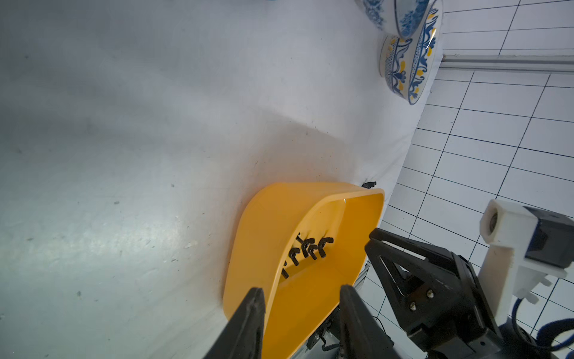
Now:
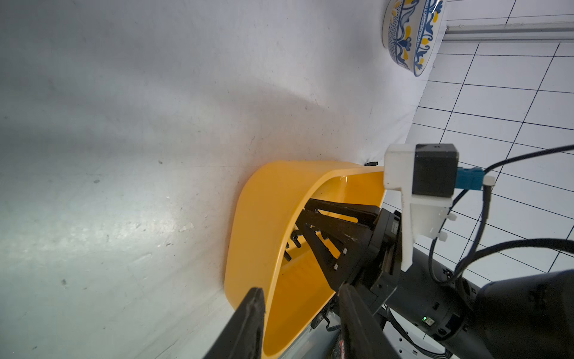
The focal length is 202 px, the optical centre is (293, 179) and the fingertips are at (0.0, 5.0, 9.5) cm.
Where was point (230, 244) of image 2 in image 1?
[230, 261]
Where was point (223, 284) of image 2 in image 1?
[221, 300]
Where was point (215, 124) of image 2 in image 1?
[223, 150]
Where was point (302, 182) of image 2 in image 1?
[302, 203]
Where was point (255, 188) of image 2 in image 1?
[256, 209]
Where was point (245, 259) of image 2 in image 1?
[244, 276]
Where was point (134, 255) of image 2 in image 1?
[142, 270]
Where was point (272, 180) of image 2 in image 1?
[272, 202]
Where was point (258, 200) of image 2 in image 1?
[258, 220]
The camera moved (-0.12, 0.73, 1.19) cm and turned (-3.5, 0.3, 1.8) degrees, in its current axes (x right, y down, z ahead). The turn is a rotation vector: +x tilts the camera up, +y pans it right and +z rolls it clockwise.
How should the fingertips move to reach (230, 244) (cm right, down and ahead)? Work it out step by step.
In image 1: (230, 261)
Lens distortion: small
With the camera's turn undone = (230, 261) rotated by (3.5, -0.3, -1.8) degrees = (233, 249)
Shift in y = 249 − 244 = 5 px, too small to triangulate
Estimated depth ≈ 16.9 cm
Right of the camera ≈ -5.3 cm
Down from the camera ≈ 5.1 cm
Offset = (right, down, depth) − fingertips = (-5.3, 5.1, 16.9) − (0.0, 5.0, 9.5) = (-5.3, 0.1, 7.4) cm
Between the fingers? no
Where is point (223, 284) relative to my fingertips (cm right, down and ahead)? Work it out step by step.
In image 1: (221, 300)
Lens distortion: small
With the camera's turn undone = (221, 300) rotated by (3.5, -0.3, -1.8) degrees = (226, 286)
Shift in x = 226 − 223 = 3 px, too small to triangulate
Estimated depth ≈ 19.5 cm
Right of the camera ≈ -6.8 cm
Down from the camera ≈ 9.6 cm
Offset = (right, down, depth) − fingertips = (-6.8, 9.6, 19.5) − (0.0, 5.0, 9.5) = (-6.8, 4.6, 10.0) cm
Between the fingers? no
